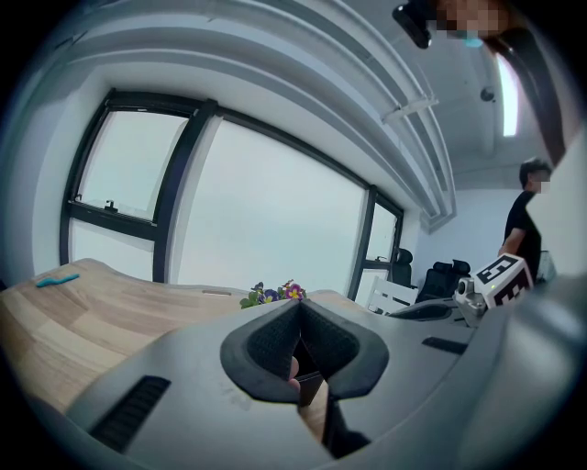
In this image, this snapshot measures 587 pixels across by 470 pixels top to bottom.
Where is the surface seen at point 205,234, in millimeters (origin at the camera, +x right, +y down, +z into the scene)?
(-569, 12, 785)

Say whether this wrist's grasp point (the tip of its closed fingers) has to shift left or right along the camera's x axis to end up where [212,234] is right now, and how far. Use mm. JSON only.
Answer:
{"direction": "left", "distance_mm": 541}

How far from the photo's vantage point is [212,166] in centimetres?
76.4

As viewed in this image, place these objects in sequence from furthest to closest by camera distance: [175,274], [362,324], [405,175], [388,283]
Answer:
[405,175] → [388,283] → [175,274] → [362,324]

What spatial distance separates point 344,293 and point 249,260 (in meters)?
1.072

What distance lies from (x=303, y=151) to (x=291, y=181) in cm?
28.1

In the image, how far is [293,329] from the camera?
0.286 ft

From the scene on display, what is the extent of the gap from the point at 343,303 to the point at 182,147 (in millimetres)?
1254

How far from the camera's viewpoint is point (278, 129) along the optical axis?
88.2cm

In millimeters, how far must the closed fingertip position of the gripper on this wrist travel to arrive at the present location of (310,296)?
654

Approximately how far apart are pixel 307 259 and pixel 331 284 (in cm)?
41.8

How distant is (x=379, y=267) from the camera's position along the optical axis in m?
1.623

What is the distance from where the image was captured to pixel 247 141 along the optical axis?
84.6 centimetres

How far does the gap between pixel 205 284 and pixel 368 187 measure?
5.728 ft

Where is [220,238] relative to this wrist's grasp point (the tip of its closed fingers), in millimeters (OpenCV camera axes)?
(-495, -18, 718)

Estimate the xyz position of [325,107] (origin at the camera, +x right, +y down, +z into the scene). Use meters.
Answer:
(0.196, -0.840, 0.730)

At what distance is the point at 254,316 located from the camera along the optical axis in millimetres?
74

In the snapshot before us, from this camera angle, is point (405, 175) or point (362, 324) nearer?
point (362, 324)

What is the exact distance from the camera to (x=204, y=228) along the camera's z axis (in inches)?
30.62

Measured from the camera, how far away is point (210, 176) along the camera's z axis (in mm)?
766

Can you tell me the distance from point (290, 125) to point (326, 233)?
0.913 metres

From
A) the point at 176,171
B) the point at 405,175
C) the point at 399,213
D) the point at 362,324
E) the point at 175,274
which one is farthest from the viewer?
the point at 399,213

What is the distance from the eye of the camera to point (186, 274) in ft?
2.417

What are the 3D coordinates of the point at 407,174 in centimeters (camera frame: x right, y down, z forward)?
(131.9, -68.4, 129.9)

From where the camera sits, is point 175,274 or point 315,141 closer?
point 175,274

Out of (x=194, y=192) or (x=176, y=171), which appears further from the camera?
(x=194, y=192)

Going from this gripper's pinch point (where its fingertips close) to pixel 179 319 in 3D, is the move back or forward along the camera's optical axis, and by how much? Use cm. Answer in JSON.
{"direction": "forward", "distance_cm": 16.9}
